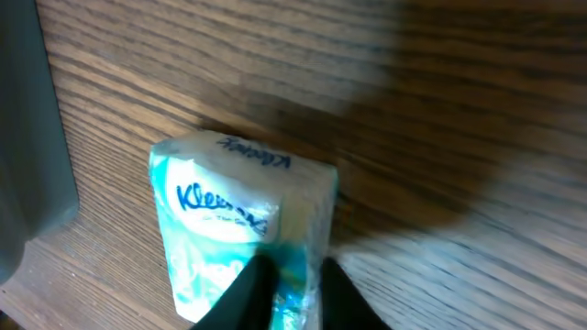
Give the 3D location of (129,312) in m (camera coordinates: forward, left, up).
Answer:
(0.212, 0.119, -0.105)

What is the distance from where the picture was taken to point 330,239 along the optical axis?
0.338 ft

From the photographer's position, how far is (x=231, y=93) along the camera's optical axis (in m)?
0.095

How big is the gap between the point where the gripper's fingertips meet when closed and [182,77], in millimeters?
73

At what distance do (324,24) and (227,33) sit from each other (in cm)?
3.0

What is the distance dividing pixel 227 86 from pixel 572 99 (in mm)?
86

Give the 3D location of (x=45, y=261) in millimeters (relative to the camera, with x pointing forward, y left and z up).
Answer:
(243, 206, -79)

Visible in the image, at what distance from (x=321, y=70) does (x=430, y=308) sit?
8.4 cm

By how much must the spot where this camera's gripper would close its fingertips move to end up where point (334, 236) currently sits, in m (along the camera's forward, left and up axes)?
(0.006, -0.014, 0.009)

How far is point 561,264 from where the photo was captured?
0.244ft

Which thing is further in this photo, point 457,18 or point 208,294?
point 208,294

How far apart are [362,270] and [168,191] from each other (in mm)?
69

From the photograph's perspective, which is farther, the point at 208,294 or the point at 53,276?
the point at 53,276

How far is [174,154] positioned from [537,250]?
0.100 metres

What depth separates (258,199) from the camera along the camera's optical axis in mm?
77

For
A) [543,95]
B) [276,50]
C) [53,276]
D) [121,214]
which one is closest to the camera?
[543,95]

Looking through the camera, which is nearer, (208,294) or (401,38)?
(401,38)

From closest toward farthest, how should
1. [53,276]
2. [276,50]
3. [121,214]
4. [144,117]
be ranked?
1. [276,50]
2. [144,117]
3. [121,214]
4. [53,276]

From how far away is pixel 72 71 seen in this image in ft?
0.405

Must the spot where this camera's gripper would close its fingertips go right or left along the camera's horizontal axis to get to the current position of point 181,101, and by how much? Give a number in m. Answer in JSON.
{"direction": "left", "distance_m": 0.039}

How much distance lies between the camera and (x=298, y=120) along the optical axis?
0.089 m

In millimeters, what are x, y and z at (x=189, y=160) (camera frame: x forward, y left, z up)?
(84, 30, 1)

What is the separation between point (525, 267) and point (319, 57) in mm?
78

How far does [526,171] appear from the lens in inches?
2.71

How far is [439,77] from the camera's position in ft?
0.224

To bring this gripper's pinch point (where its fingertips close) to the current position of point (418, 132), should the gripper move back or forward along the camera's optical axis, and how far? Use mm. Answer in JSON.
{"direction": "back", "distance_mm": 20}

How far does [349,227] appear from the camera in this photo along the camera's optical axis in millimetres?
97
